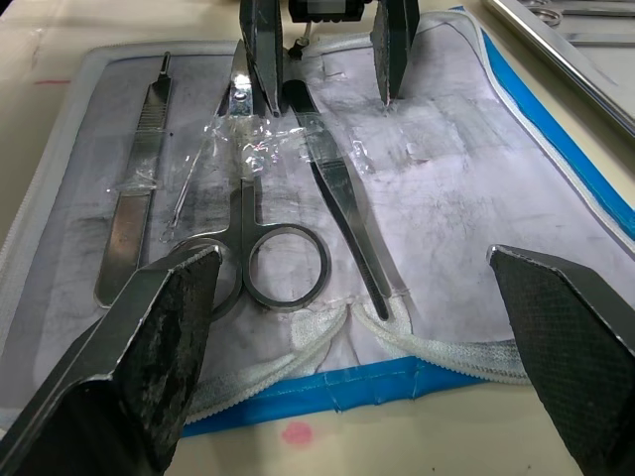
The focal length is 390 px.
Input: Please verify whether the lens is less than 240 mm from the point at <432, 287>.
Output: yep
Input: How far off is the point at <83, 235> from whoever took this picture? Reply in plain English.
Output: Close to 108 mm.
Input: what's the gap in depth from the point at <113, 275> to the point at <564, 126>
Reply in plain English.
Output: Around 52 mm deeper.
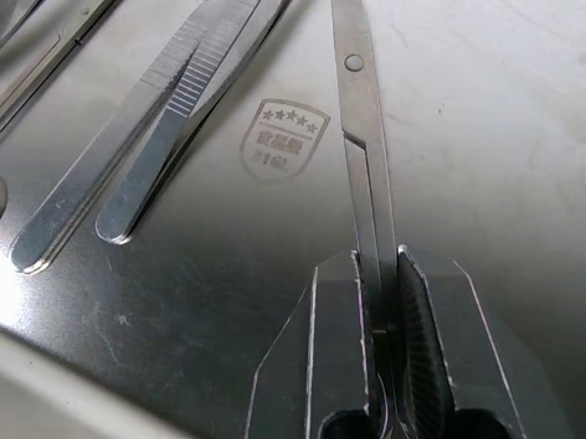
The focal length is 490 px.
Input: Please verify whether the lens is less than 80 mm from the metal tray at <576, 163>.
Output: nope
Input: How far off is the point at <80, 244> from whoever took this picture? Reply in plain English.
Output: Close to 125 mm.
